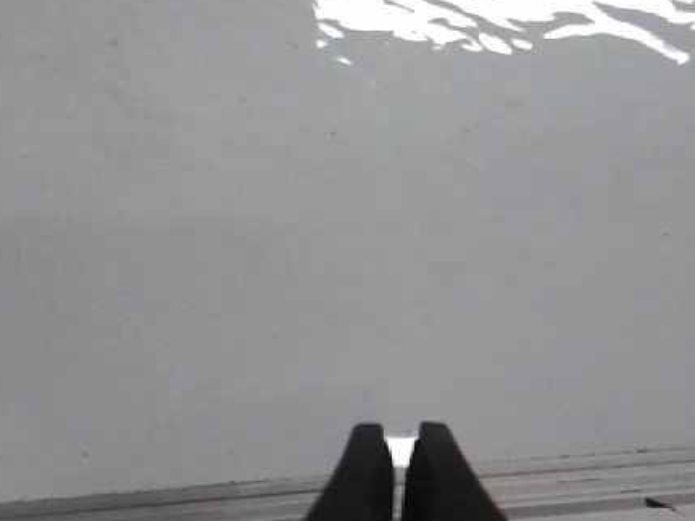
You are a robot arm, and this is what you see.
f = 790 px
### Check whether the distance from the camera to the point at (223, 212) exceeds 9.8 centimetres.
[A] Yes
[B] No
[A]

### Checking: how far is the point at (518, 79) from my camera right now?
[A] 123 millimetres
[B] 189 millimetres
[B]

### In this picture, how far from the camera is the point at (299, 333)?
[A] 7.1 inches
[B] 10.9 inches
[A]

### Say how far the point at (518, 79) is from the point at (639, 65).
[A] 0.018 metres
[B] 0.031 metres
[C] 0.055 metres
[B]

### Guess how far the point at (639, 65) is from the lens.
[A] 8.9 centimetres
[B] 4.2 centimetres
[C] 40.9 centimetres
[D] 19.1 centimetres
[D]

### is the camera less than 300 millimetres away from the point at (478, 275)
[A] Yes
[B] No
[A]

